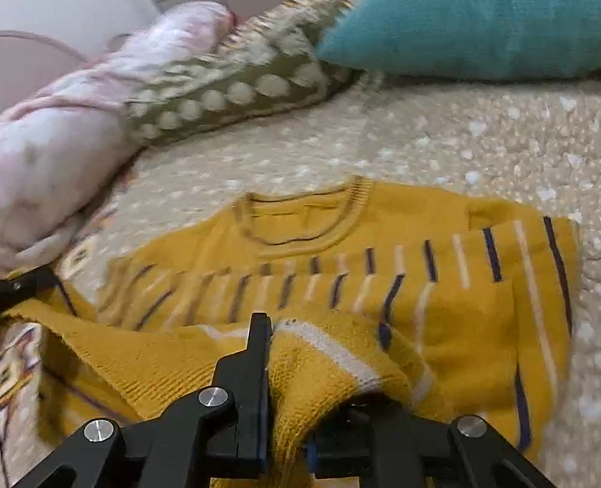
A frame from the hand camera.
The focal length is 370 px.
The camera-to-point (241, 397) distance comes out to 8.2 centimeters.
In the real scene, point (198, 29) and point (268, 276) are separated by 95.3 centimeters, point to point.
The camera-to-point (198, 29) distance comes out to 92.0 centimeters.
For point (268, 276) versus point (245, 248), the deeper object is point (245, 248).
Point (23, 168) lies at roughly 46.8 centimeters from the camera.
